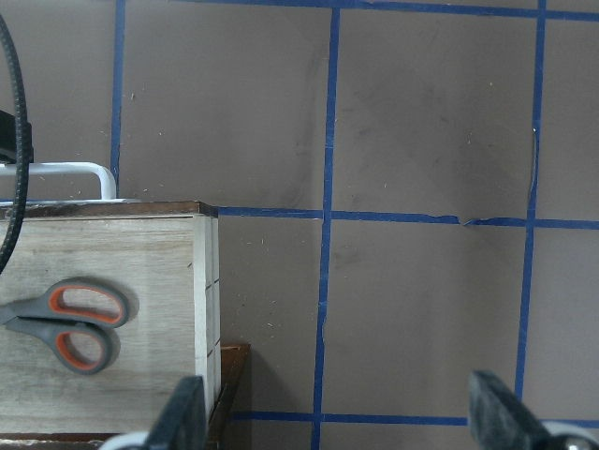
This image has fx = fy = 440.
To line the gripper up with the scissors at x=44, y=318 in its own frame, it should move 23 centimetres to the left and 4 centimetres down.
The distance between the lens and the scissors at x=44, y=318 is 37 centimetres.
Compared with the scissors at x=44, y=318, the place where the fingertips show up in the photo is lower.
